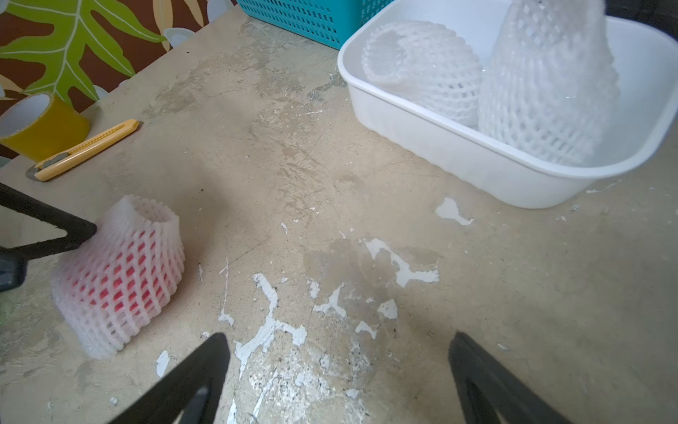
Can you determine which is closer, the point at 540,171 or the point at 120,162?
the point at 540,171

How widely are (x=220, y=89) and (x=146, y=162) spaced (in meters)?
0.14

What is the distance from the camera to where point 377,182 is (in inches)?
9.43

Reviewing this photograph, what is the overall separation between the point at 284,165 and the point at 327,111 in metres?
0.09

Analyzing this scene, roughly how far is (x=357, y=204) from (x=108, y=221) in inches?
7.98

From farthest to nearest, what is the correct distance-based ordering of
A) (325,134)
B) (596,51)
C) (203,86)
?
(203,86)
(325,134)
(596,51)

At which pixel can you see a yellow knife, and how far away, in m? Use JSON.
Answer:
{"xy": [88, 148], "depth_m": 0.332}

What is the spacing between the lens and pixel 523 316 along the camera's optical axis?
169mm

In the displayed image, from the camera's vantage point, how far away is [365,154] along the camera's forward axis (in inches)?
10.17

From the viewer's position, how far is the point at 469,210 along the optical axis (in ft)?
0.69

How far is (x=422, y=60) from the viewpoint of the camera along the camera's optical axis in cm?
15.9

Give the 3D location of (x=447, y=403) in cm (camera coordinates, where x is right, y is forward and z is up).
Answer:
(7.2, 15.5, -11.7)

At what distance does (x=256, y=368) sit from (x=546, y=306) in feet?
0.71

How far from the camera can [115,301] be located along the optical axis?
0.18 meters

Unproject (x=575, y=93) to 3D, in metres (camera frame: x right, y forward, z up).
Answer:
(0.122, 0.122, 0.056)

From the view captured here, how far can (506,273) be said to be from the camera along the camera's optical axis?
18.3 cm

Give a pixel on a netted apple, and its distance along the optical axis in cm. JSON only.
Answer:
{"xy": [121, 272], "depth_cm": 17.7}

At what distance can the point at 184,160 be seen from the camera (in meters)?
0.30

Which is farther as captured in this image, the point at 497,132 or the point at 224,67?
the point at 224,67

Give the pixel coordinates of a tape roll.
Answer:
(40,128)
